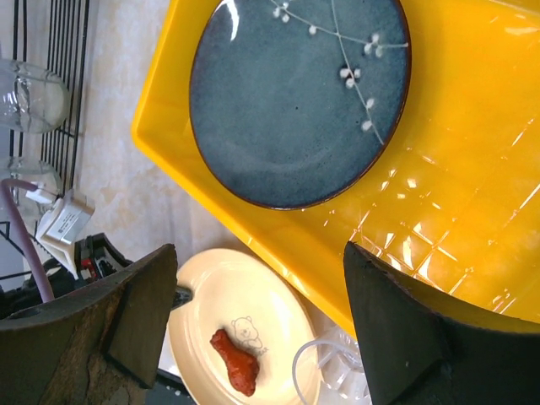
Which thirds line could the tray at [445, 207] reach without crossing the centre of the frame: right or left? right
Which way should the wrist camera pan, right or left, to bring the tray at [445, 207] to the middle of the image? right
